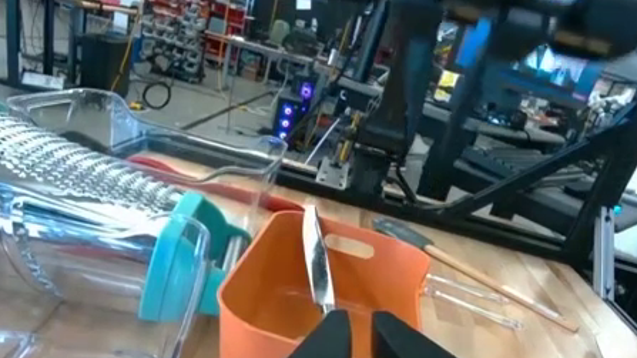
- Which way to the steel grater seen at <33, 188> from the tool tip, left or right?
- Left
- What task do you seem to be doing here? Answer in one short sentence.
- I seem to be handling a metal utensil at the orange container, either putting it in or taking it out.
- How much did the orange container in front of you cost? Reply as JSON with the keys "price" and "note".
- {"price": null, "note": "The price can't be told from the photo."}
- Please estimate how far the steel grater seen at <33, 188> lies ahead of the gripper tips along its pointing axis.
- 21.3 cm
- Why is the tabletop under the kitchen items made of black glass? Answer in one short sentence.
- It isn't black glass; the tabletop has a light wood look.
